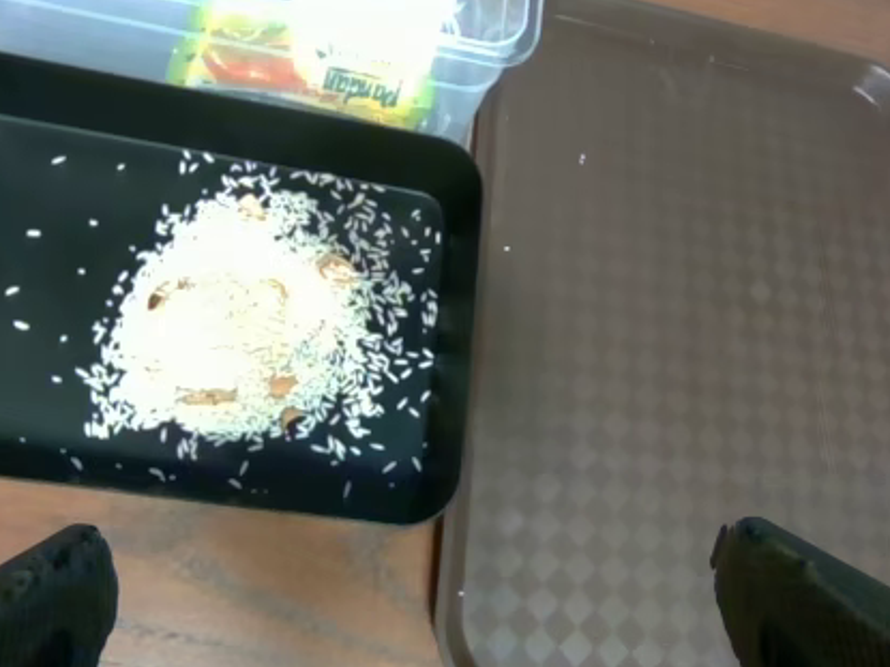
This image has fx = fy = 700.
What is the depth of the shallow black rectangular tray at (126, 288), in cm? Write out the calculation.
Actual size ≈ 18.7 cm
Edges: (102, 486), (151, 84)
Size in pixels = √((151 - 102)² + (486 - 84)²) = 405 px
Depth = focal length · actual size / size in pixels = 700 · 18.7 / 405 = 32.3 cm
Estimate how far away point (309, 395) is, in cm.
33.0
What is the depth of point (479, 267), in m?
0.337
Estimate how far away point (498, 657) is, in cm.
30.9
